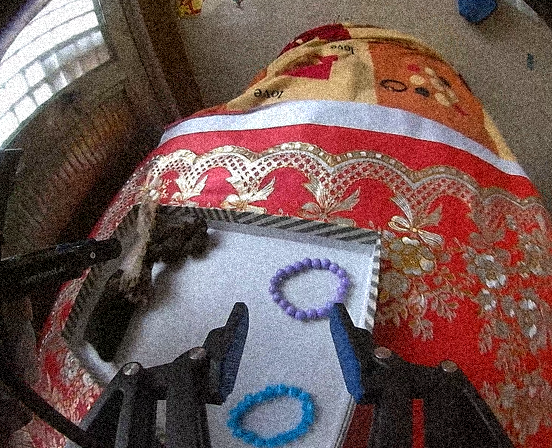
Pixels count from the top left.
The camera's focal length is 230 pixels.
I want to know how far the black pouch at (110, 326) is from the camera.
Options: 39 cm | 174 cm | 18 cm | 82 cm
18 cm
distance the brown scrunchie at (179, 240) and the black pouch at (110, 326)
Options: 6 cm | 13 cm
13 cm
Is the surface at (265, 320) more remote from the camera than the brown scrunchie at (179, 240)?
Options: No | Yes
No
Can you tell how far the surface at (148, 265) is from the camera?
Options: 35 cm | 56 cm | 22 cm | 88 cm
22 cm
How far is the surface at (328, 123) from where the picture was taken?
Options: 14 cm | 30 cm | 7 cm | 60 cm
30 cm
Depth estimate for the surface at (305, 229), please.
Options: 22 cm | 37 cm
22 cm
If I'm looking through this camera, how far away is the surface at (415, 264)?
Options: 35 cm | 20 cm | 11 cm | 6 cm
20 cm
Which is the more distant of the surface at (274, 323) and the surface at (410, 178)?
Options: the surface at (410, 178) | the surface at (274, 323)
the surface at (410, 178)
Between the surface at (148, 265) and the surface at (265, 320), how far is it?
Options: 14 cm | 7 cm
14 cm
